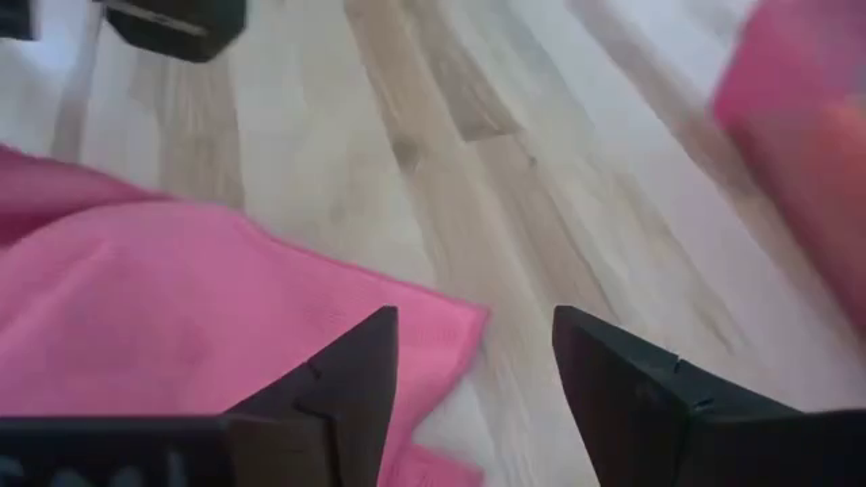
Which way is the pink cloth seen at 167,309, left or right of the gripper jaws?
Left.

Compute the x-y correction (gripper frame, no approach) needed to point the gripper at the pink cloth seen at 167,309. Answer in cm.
Left: 13 cm, down: 4 cm.

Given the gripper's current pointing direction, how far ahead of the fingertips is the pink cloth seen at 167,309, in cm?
Roughly 8 cm.

